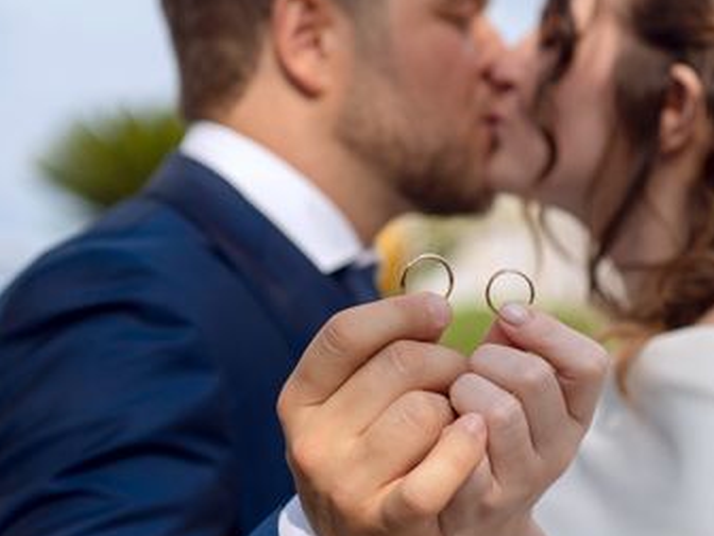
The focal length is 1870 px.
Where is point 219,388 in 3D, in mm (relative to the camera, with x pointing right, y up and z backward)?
(-174, -152, -2375)

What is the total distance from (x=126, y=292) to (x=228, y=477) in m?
0.28

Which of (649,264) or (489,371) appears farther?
(649,264)

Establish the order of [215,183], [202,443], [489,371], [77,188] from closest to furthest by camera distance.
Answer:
[489,371] < [202,443] < [215,183] < [77,188]

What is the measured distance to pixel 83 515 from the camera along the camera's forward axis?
208cm

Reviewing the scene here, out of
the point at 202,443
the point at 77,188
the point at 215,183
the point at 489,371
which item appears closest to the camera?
the point at 489,371

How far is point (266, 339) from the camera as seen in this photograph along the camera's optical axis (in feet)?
8.39

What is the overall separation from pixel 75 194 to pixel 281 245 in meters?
18.8

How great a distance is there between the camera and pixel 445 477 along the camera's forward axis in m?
1.43

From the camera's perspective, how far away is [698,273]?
8.76 feet

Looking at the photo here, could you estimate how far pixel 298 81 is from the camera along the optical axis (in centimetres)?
311

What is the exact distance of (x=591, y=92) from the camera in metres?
2.90

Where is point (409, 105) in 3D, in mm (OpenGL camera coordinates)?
(89, 277, -3206)

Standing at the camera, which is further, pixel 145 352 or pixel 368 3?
pixel 368 3

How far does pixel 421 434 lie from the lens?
1434mm

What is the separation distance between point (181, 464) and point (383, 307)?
869 mm

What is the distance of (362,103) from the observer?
3158 millimetres

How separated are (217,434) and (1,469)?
273 mm

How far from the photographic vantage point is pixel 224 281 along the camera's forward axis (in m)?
2.58

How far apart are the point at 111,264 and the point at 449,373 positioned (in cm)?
106

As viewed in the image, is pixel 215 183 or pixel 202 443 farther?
pixel 215 183

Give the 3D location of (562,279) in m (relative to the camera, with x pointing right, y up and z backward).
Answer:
(2.25, -0.13, -20.56)

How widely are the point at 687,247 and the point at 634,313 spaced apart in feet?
0.41
